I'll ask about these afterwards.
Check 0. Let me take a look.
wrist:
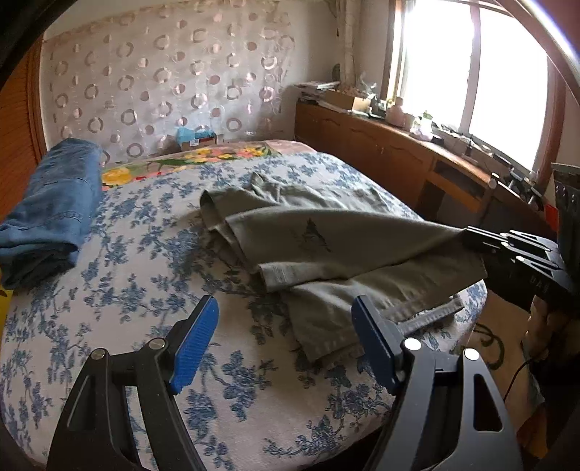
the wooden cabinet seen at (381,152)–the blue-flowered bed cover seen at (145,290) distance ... 151.7 cm
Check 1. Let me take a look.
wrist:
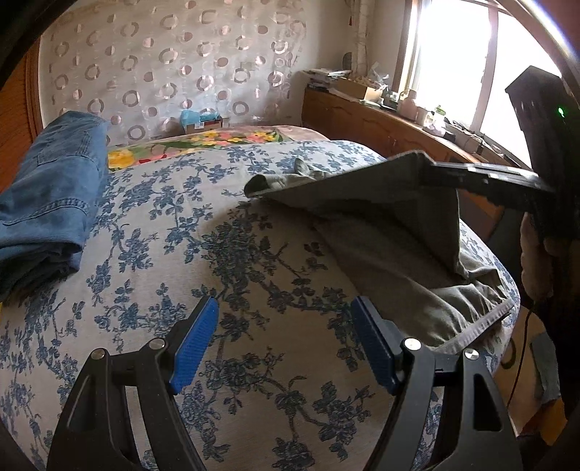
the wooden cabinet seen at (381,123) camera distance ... 125.3 cm
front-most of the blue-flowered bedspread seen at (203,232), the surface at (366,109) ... the blue-flowered bedspread seen at (203,232)
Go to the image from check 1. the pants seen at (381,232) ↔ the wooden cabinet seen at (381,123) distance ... 143.0 cm
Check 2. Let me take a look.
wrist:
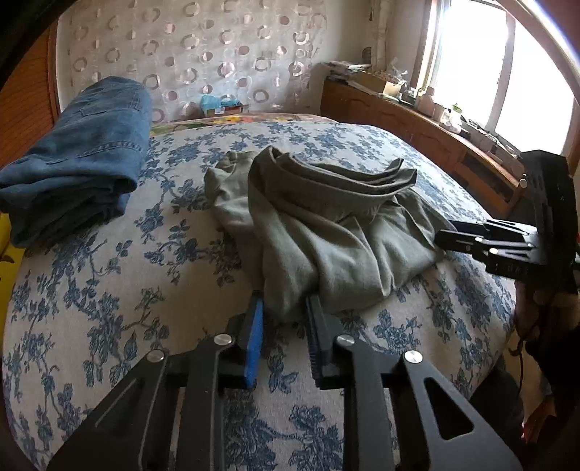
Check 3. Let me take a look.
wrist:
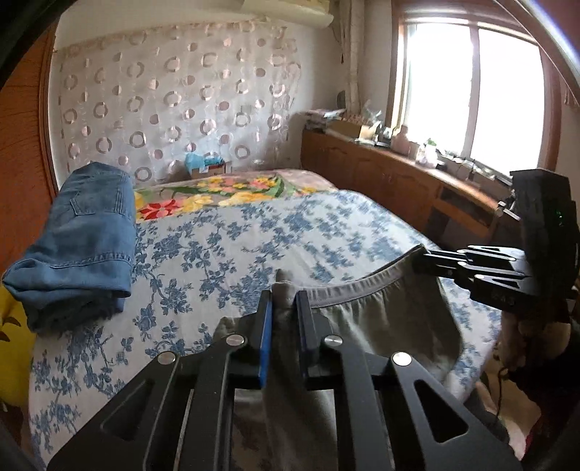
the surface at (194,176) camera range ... 154.1 cm
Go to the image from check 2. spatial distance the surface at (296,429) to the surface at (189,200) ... 19.6 cm
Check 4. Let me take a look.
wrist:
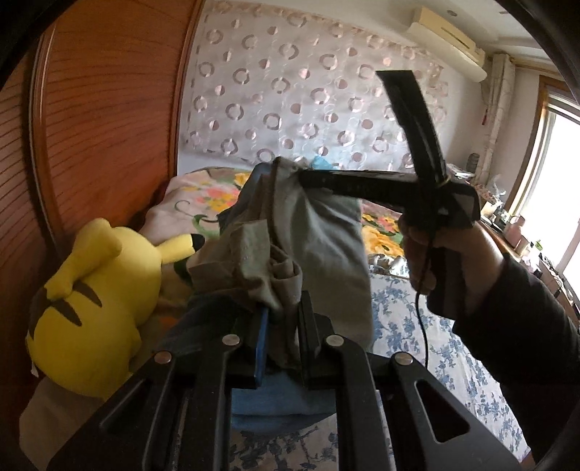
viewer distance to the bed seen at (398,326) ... 26.2 cm
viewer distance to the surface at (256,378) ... 6.4 cm
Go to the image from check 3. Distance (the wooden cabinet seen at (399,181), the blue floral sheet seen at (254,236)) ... 132.2 cm
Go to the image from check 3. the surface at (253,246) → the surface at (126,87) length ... 183.1 cm
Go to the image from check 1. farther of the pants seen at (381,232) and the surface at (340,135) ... the surface at (340,135)
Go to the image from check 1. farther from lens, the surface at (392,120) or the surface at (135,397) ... the surface at (392,120)
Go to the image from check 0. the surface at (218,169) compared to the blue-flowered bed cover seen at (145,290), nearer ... the blue-flowered bed cover seen at (145,290)
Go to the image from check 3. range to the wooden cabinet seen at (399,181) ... 130.8 cm
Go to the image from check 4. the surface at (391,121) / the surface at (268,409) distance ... 197.4 cm
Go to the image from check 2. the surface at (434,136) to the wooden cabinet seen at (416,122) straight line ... 16.6 cm
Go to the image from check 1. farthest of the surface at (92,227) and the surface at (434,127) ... the surface at (434,127)
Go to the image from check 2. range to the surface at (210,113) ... 142.2 cm
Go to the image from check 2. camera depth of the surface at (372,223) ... 15.6 cm
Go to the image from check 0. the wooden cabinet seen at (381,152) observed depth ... 130.9 cm
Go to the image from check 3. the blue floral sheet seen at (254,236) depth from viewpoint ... 34.4 cm
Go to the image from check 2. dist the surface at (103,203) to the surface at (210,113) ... 163.0 cm
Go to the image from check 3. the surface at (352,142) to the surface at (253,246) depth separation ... 123.9 cm
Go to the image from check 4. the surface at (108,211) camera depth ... 51.5 cm
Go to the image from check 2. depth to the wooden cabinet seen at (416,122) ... 110.6 cm
